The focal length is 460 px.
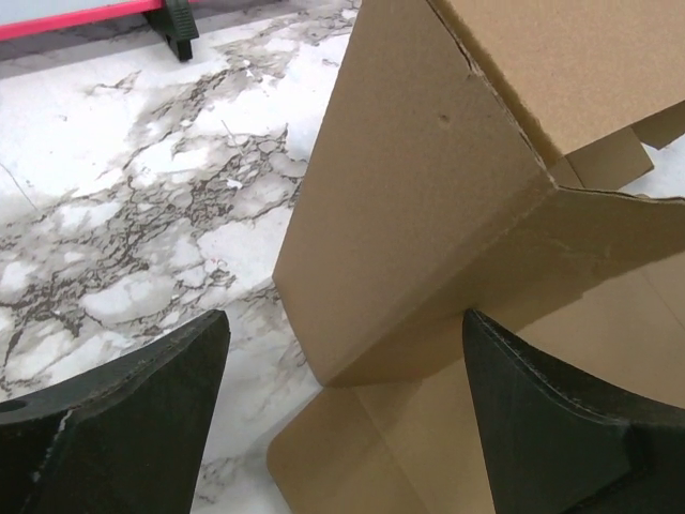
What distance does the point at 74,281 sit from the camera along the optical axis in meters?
0.219

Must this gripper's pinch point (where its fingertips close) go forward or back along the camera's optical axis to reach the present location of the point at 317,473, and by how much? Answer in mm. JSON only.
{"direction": "forward", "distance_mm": 66}

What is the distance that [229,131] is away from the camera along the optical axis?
28.1cm

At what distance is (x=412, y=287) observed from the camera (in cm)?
13.1

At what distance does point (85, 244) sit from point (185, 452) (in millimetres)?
151

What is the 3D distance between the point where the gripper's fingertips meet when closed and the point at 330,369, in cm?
6.9

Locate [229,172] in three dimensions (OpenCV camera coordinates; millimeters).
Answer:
(-64, -48, 269)

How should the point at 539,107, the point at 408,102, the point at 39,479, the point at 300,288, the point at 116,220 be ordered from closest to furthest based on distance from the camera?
the point at 39,479, the point at 539,107, the point at 408,102, the point at 300,288, the point at 116,220

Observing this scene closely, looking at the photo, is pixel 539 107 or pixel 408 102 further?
pixel 408 102

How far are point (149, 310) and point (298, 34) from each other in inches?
8.75

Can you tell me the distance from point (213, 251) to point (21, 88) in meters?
0.133

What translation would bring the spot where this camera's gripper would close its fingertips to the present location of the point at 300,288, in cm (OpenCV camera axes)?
(-2.0, -0.6, 6.5)

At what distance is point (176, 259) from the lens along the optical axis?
23.8 centimetres

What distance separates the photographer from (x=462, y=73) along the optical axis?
93 mm

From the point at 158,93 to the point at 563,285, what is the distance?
245mm

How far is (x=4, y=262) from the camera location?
21.4 centimetres

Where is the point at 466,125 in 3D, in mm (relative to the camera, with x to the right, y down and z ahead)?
(26, -27, 96)

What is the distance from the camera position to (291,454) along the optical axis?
0.705ft

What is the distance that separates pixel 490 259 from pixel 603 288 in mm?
263

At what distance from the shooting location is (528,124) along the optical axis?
0.278ft

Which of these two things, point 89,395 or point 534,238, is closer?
point 89,395

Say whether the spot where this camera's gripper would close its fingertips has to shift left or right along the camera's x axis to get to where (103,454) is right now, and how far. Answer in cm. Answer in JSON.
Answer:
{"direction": "left", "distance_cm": 4.1}

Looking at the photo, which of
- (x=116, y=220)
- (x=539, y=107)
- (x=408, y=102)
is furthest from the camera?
(x=116, y=220)

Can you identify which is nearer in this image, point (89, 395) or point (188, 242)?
point (89, 395)

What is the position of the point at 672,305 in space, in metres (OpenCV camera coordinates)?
(0.253, 0.037, 0.339)

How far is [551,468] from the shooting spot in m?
0.078

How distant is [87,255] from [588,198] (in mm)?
219
